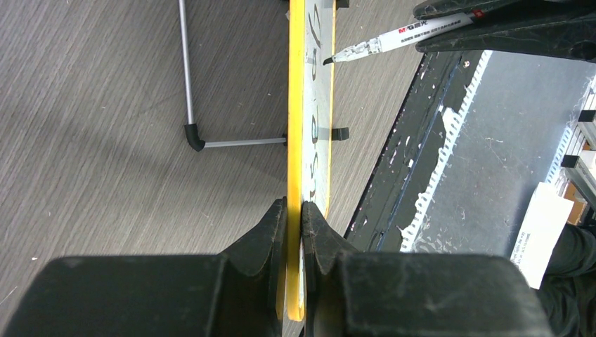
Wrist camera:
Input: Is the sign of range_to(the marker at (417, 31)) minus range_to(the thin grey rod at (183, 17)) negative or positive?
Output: negative
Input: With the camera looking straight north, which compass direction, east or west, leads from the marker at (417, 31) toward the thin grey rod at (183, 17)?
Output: west
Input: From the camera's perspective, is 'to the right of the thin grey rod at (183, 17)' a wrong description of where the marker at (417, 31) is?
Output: no
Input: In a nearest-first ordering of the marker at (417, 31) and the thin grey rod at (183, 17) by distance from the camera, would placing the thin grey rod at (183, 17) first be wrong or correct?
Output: wrong
